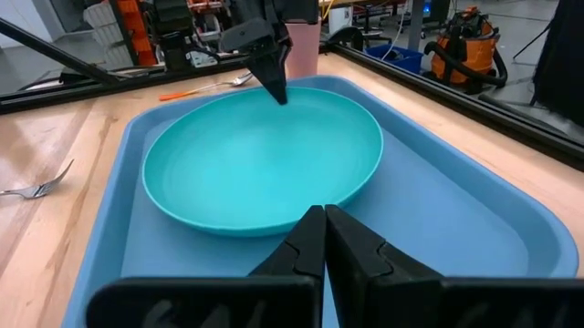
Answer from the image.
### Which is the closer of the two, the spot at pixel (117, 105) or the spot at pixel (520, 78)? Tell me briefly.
The spot at pixel (117, 105) is nearer the lens.

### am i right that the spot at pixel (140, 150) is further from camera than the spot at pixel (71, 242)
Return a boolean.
True

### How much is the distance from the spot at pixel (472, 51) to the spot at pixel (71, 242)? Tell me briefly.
Roughly 2.80 metres in a straight line.

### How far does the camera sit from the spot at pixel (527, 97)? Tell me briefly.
2.31 metres.

